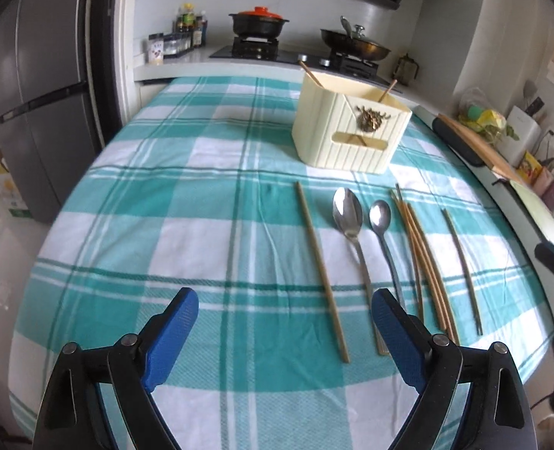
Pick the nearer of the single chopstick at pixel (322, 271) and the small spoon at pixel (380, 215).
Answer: The single chopstick is closer to the camera.
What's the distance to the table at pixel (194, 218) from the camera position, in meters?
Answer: The camera is 0.256 meters from the table at pixel (194, 218).
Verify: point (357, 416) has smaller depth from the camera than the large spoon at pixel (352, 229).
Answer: Yes.
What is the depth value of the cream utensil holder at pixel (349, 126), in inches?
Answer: 12.0 inches from the camera.
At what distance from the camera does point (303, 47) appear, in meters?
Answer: I'd say 1.001 meters.
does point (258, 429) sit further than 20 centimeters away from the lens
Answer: No.
